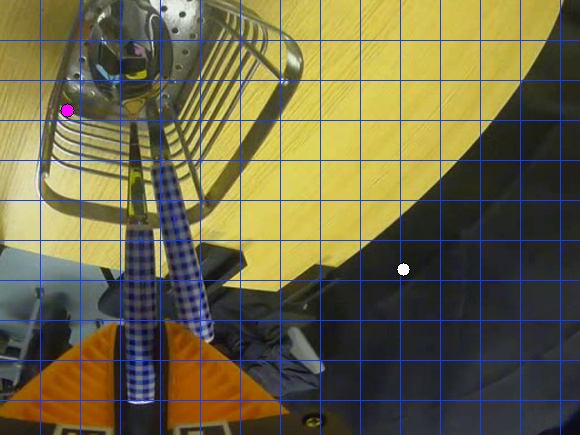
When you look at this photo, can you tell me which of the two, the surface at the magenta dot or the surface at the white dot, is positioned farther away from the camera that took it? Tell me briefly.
Looks like the surface at the white dot.
